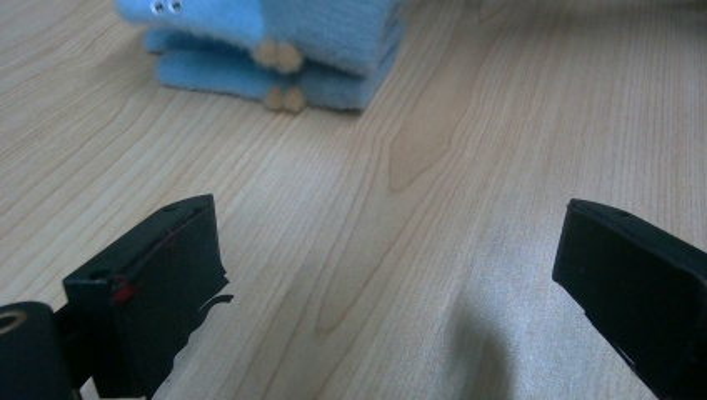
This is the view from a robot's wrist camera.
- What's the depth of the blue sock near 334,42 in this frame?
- Approx. 0.142 metres
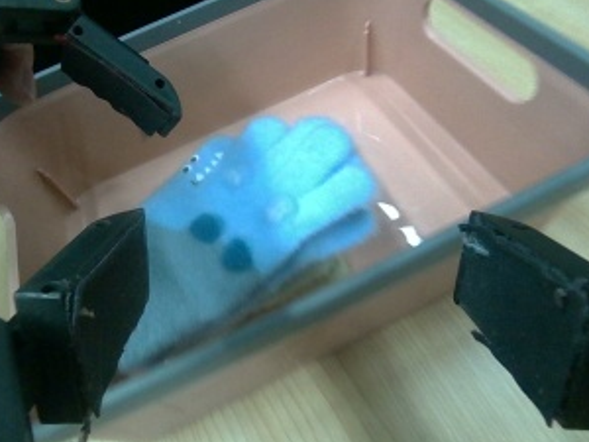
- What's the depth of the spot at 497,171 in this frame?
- Approx. 0.246 metres
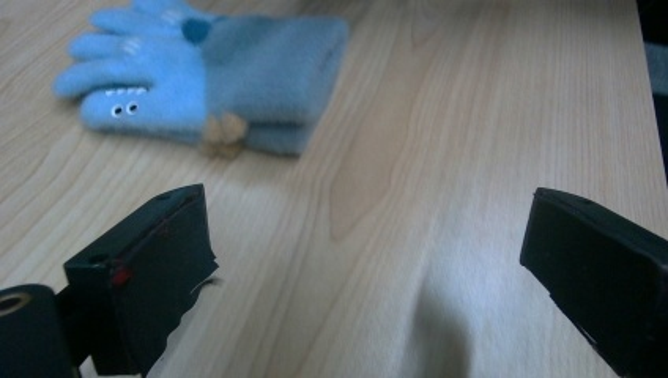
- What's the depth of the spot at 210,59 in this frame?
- Approx. 0.149 metres
